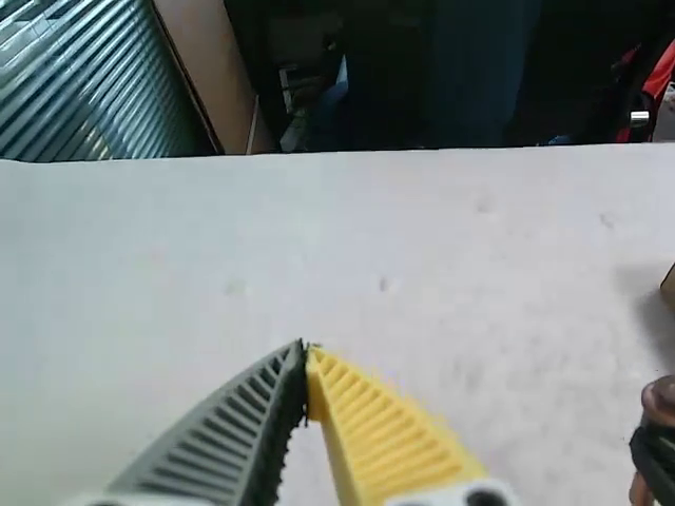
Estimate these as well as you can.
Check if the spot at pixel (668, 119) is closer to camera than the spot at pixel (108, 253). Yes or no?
no
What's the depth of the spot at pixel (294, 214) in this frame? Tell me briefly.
Estimated at 0.483 m.
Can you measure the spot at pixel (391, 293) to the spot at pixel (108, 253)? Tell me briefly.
Close to 0.280 m.
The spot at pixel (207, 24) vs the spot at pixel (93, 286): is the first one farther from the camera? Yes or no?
yes
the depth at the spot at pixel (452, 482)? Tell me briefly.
Around 0.079 m.
